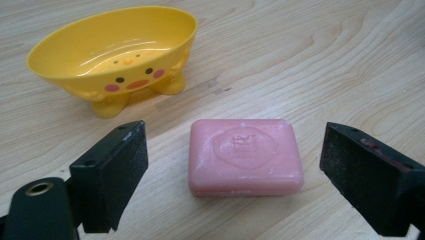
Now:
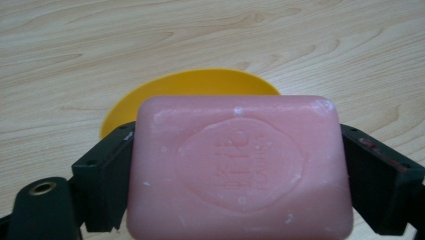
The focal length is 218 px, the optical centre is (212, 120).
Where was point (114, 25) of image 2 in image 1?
[54, 20]
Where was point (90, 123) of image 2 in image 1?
[32, 91]
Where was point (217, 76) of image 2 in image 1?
[137, 15]
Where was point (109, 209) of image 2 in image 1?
on the gripper
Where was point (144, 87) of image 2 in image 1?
[71, 29]
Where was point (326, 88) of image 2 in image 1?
[249, 33]
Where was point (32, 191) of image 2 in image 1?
on the gripper
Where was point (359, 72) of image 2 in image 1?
[275, 19]
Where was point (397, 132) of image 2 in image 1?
[316, 52]
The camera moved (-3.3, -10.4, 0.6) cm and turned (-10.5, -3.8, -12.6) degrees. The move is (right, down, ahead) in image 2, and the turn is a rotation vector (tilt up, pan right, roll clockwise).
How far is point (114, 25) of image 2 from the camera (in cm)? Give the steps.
In image 1: (54, 20)
Lens distortion: small
With the camera's turn undone = (54, 20) rotated by (10.5, 3.8, 12.6) degrees = (89, -62)
Shift in y = -62 - 25 = -87 px
Pixels from centre = -62 - 120 = -182 px
Depth = (focal length * move down - pixels from centre * move ahead) / shift = (218 * (-10.4) - (-182) * 0.6) / (-87) = (-2267.2 - (-109.2)) / (-87) = -2158 / (-87) = 24.8 cm
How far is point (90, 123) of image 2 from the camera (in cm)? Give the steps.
In image 1: (32, 91)
Lens distortion: small
With the camera's turn undone = (32, 91) rotated by (10.5, 3.8, 12.6) degrees = (60, 14)
Shift in y = 14 - 123 = -109 px
Pixels from centre = 14 - 120 = -106 px
Depth = (focal length * move down - pixels from centre * move ahead) / shift = (218 * (-10.4) - (-106) * 0.6) / (-109) = (-2267.2 - (-63.6)) / (-109) = -2203.6 / (-109) = 20.2 cm
